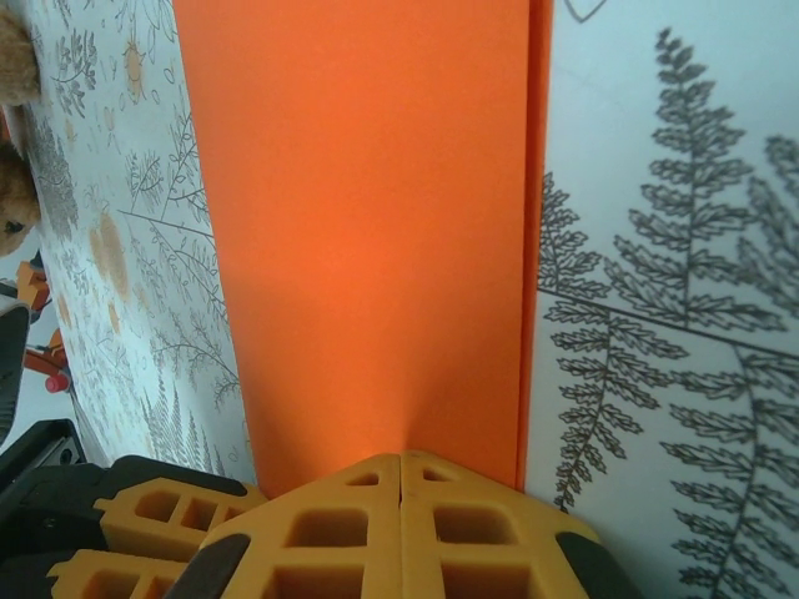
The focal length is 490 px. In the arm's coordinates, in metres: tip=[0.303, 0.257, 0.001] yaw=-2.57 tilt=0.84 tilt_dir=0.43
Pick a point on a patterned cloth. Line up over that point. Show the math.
Patterned cloth: pixel (129, 250)
Spot straight below the gripper: (412, 472)
Gap right in the picture ≈ -0.188 m
Gap up in the picture ≈ 0.009 m
Picture right, in the arm's axes = (cos(yaw), sin(yaw)) = (cos(-2.57), sin(-2.57)) = (-0.841, -0.541)
Picture up, in the arm's axes = (-sin(yaw), cos(yaw)) = (0.541, -0.841)
Move = gap right × picture right + gap up × picture up = -0.188 × (-0.841, -0.541) + 0.009 × (0.541, -0.841) = (0.163, 0.094) m
Target = tip + move = (0.303, 0.257) + (0.163, 0.094) = (0.466, 0.351) m
Distance to move = √(0.163² + 0.094²) = 0.188 m
Lined up before moving (within 0.02 m)? 0.188 ≥ 0.02, so no
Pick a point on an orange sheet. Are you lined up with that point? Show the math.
Orange sheet: pixel (365, 137)
Spot straight below the gripper: (412, 472)
Gap right in the picture ≈ -0.012 m
Gap up in the picture ≈ 0.061 m
Picture right, in the arm's axes = (cos(yaw), sin(yaw)) = (cos(-2.57), sin(-2.57)) = (-0.841, -0.541)
Picture up, in the arm's axes = (-sin(yaw), cos(yaw)) = (0.541, -0.841)
Move = gap right × picture right + gap up × picture up = -0.012 × (-0.841, -0.541) + 0.061 × (0.541, -0.841) = (0.043, -0.045) m
Target = tip + move = (0.303, 0.257) + (0.043, -0.045) = (0.346, 0.212) m
Distance to move = √(0.043² + (-0.045)²) = 0.062 m
Lined up (within 0.02 m)? 0.062 ≥ 0.02, so no
